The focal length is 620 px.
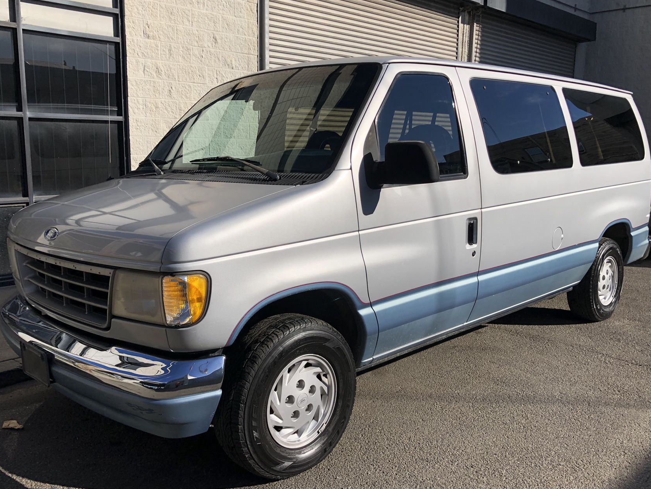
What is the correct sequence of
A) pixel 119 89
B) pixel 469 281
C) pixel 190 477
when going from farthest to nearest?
pixel 119 89, pixel 469 281, pixel 190 477

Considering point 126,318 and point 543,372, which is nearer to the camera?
point 126,318

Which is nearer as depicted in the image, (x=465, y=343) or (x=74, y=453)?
(x=74, y=453)

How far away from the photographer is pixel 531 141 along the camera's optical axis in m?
4.57

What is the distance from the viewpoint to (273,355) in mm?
2855

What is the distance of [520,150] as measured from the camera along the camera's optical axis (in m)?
4.42

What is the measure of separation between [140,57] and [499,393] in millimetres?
5684

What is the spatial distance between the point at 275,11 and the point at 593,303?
5974 mm

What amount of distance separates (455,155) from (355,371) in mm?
1520

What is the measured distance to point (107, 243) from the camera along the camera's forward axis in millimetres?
2787

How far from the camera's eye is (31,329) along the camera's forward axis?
3.19 metres

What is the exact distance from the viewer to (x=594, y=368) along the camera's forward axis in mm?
4623

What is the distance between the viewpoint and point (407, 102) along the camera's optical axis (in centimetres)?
367

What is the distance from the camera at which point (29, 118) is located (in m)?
6.79

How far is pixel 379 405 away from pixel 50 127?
5144mm

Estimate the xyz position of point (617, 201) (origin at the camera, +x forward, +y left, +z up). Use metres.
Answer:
(5.53, -2.59, 0.38)

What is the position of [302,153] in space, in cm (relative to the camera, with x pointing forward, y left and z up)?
(339, 13, 49)

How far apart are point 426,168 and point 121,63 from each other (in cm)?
533

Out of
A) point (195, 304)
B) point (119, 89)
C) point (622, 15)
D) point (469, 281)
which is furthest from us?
point (622, 15)

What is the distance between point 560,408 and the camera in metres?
3.93

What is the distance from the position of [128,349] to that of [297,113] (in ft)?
5.51

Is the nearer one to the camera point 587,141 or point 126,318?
point 126,318

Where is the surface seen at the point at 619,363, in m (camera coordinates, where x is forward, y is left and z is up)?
(4.72, -2.23, -0.90)
